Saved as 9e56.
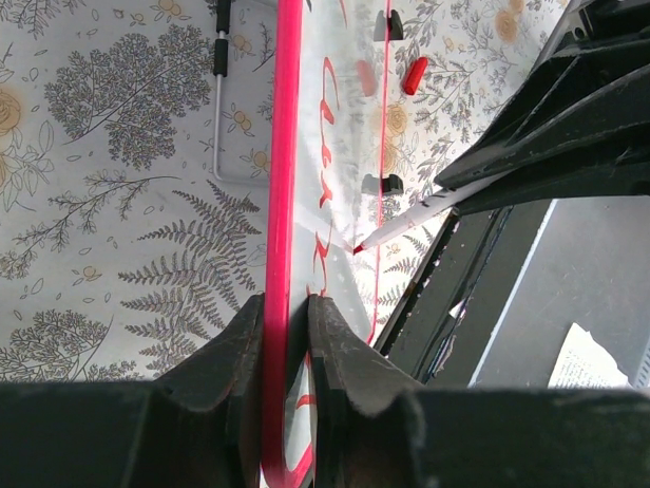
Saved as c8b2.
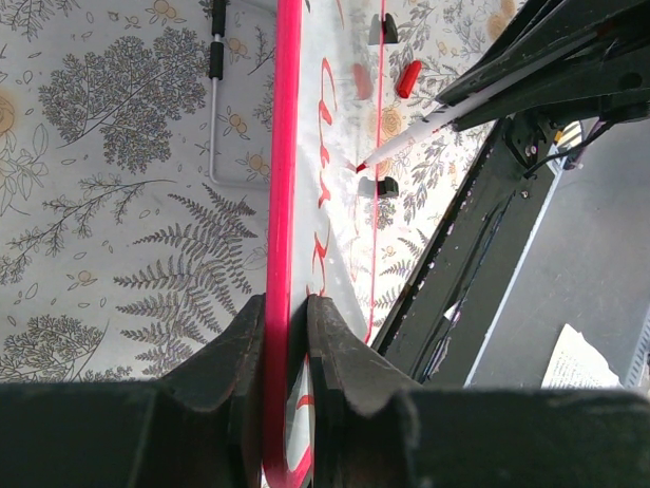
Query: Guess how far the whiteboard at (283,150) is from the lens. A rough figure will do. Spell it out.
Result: One hundred sixteen millimetres
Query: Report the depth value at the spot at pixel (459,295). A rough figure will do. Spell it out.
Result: Five hundred seven millimetres
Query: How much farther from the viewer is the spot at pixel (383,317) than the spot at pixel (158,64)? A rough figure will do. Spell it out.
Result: One hundred twenty-four millimetres
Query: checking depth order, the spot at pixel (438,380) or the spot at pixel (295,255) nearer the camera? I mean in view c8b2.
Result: The spot at pixel (295,255)
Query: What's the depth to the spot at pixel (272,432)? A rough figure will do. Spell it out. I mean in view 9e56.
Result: One hundred eleven millimetres
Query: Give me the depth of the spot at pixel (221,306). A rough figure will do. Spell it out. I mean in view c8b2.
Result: Three hundred forty-eight millimetres
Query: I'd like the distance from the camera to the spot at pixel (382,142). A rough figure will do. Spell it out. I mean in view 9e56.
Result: Four hundred forty-two millimetres
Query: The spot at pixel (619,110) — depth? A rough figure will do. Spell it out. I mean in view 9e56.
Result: One hundred sixty-nine millimetres
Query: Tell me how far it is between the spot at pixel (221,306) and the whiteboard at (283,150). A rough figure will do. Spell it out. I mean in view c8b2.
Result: Two hundred fifty-three millimetres
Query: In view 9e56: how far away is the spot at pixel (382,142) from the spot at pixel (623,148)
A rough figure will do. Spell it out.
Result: Two hundred seventy-seven millimetres
